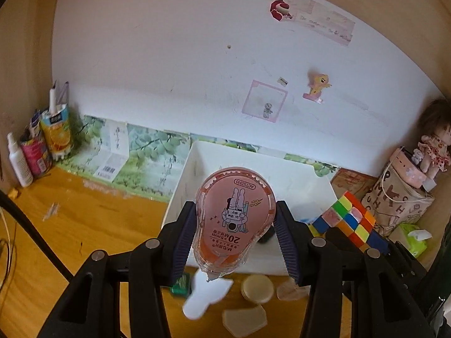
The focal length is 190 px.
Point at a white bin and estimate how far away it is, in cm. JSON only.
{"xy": [202, 157], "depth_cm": 42.7}
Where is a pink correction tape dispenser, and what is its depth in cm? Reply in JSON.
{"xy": [235, 217], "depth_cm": 10.3}
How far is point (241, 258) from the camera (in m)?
0.11
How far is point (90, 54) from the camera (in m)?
0.29
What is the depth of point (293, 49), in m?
0.30
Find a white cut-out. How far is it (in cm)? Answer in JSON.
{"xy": [202, 295], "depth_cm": 21.8}
